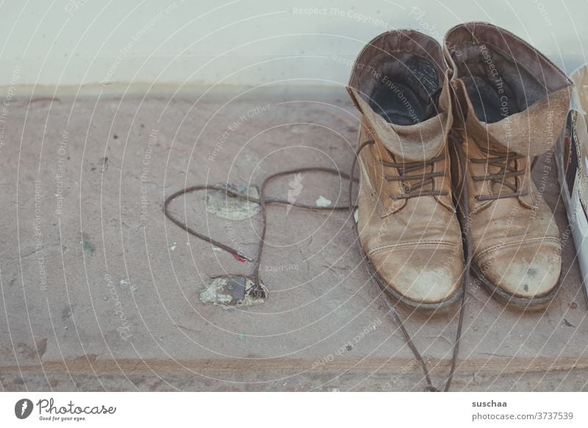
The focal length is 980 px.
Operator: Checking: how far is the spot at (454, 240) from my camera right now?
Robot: 39.6 inches
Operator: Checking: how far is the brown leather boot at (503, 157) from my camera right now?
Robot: 40.2 inches
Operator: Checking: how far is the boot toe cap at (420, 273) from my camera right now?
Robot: 38.5 inches
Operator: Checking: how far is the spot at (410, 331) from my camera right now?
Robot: 38.5 inches
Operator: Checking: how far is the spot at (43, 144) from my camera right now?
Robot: 46.2 inches
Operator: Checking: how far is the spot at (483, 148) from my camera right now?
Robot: 40.0 inches
